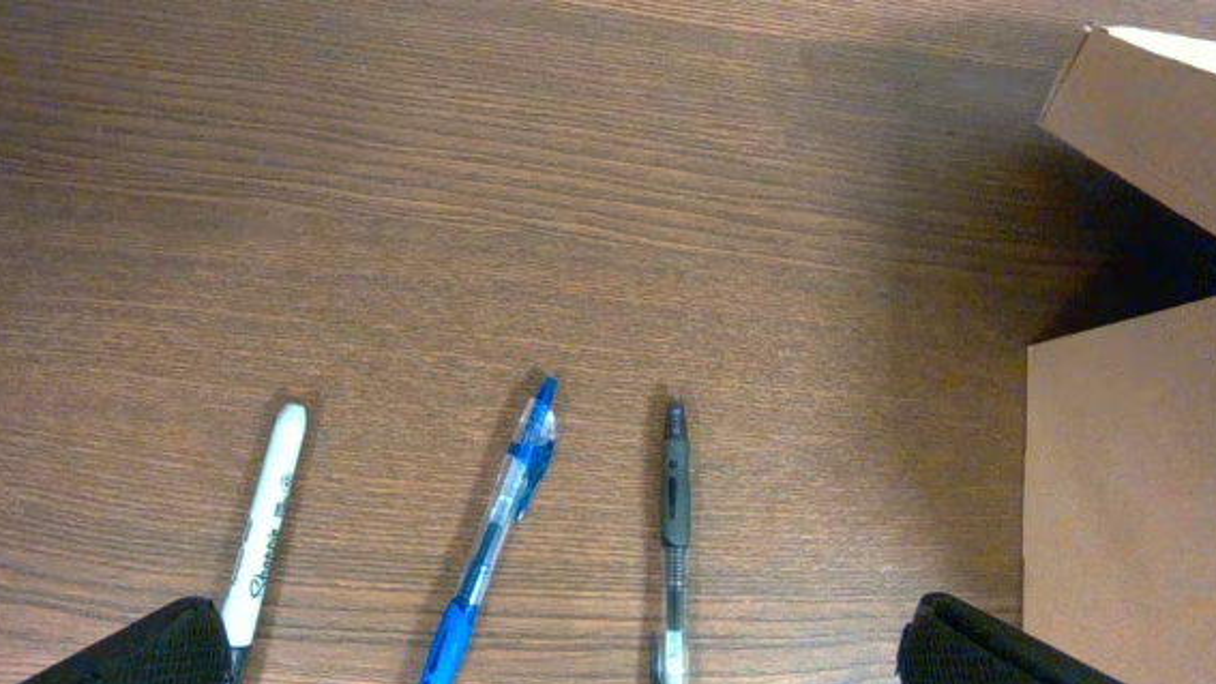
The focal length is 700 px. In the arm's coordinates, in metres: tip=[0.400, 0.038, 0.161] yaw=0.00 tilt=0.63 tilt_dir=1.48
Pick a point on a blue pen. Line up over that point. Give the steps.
Blue pen: pixel (535, 440)
Going straight down, the gripper lands at: (542, 552)
Error right in the image: about -0.004 m
Error up in the image: about 0.042 m
Image right, in the arm's axes = (cos(yaw), sin(yaw)) = (cos(0.00), sin(0.00)) = (1.000, 0.000)
Image up, in the arm's axes = (-sin(yaw), cos(yaw)) = (0.000, 1.000)
Move = error right * image right + error up * image up = -0.004 * (1.000, 0.000) + 0.042 * (0.000, 1.000) = (-0.004, 0.042) m
Target = tip + move = (0.400, 0.038) + (-0.004, 0.042) = (0.396, 0.080) m
Distance to move = sqrt((-0.004)^2 + 0.042^2) = 0.042 m
Lined up already (within 0.02 m)? 0.042 >= 0.02, so no
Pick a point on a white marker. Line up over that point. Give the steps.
White marker: pixel (243, 601)
Going straight down, the gripper lands at: (542, 552)
Error right in the image: about -0.104 m
Error up in the image: about -0.017 m
Image right, in the arm's axes = (cos(yaw), sin(yaw)) = (cos(0.00), sin(0.00)) = (1.000, 0.000)
Image up, in the arm's axes = (-sin(yaw), cos(yaw)) = (0.000, 1.000)
Move = error right * image right + error up * image up = -0.104 * (1.000, 0.000) + (-0.017) * (0.000, 1.000) = (-0.104, -0.017) m
Target = tip + move = (0.400, 0.038) + (-0.104, -0.017) = (0.296, 0.021) m
Distance to move = sqrt((-0.104)^2 + (-0.017)^2) = 0.105 m
Lined up already (within 0.02 m)? 0.105 >= 0.02, so no
